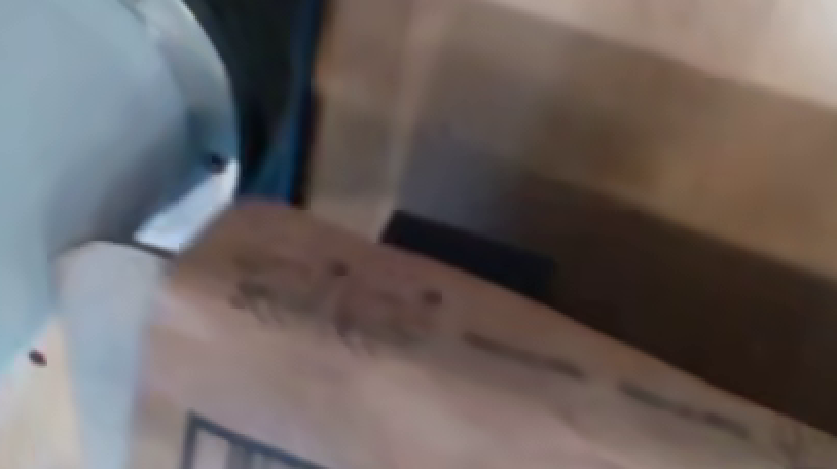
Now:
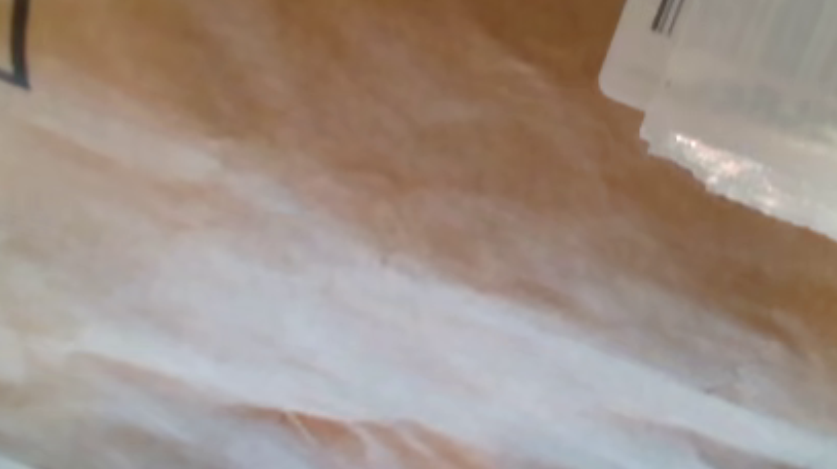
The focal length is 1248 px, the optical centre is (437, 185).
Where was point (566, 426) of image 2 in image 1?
out of view
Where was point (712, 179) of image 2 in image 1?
out of view
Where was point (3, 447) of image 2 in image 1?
out of view
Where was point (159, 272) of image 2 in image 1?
out of view
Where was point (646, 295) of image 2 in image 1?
out of view
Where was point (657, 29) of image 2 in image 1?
out of view
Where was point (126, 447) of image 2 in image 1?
out of view
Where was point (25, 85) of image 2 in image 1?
out of view
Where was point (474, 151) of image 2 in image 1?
out of view
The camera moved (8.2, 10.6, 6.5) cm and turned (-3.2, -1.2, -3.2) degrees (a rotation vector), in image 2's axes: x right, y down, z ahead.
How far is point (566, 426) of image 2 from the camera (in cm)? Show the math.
In image 1: out of view, so can't triangulate
Estimated depth ≈ 24.7 cm
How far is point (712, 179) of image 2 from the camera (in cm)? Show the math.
In image 1: out of view, so can't triangulate
Estimated depth ≈ 18.7 cm
